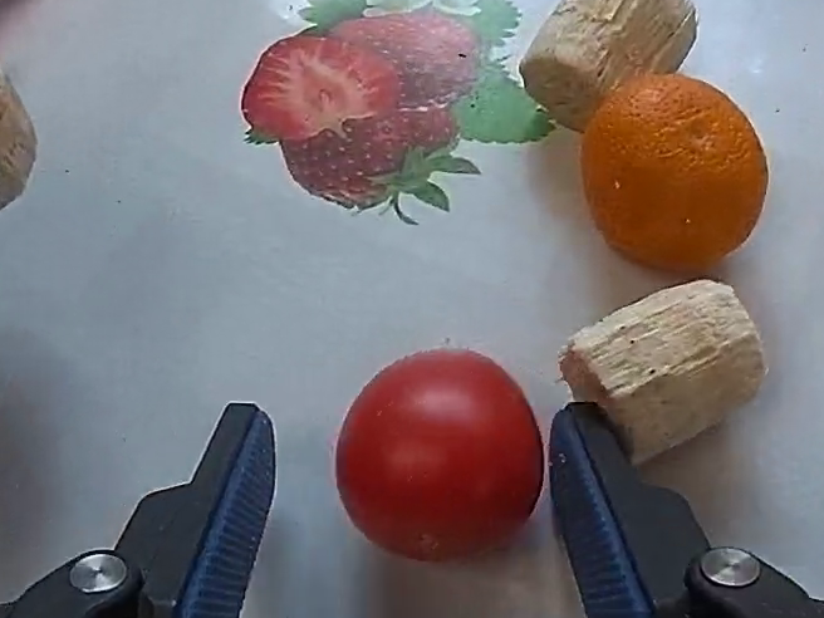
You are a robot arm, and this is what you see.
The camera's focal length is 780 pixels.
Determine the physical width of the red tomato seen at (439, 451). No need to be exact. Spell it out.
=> Thirty millimetres
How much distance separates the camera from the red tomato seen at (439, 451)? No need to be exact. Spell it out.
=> One hundred two millimetres
